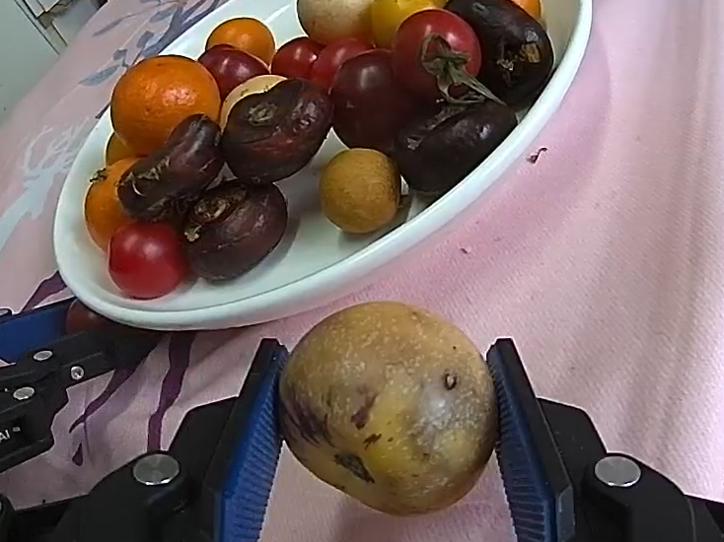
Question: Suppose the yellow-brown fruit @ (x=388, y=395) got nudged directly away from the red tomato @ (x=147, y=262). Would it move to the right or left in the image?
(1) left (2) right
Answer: 2

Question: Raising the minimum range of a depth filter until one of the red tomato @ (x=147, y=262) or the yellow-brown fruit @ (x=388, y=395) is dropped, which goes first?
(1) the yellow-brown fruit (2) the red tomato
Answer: 1

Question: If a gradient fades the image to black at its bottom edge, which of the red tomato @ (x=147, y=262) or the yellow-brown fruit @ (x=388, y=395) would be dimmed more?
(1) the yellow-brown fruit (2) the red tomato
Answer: 1

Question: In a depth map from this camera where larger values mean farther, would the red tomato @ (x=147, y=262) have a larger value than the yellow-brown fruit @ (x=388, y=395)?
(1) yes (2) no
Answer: 1

